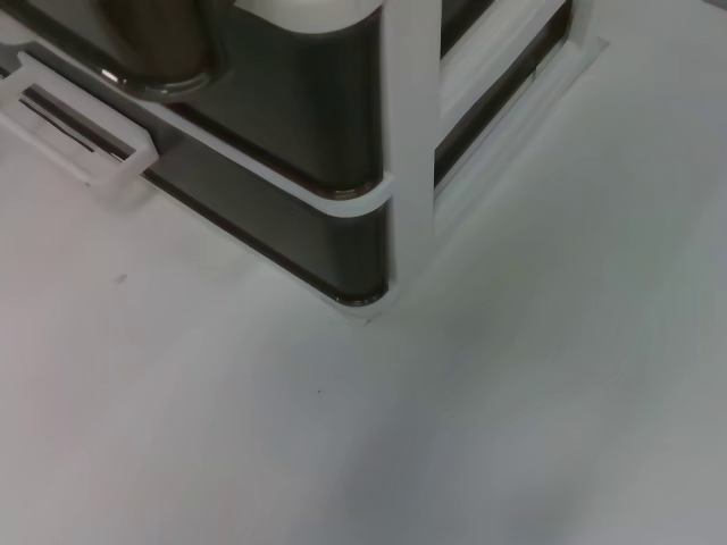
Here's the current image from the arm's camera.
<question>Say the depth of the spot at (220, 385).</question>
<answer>around 13.4 inches</answer>
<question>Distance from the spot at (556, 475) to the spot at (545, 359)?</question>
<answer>around 2.1 inches</answer>
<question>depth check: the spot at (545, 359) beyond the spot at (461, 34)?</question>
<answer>yes</answer>
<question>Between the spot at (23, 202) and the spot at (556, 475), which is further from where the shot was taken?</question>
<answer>the spot at (23, 202)</answer>
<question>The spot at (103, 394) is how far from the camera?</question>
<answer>around 13.5 inches</answer>
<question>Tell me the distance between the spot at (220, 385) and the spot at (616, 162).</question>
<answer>around 9.5 inches</answer>
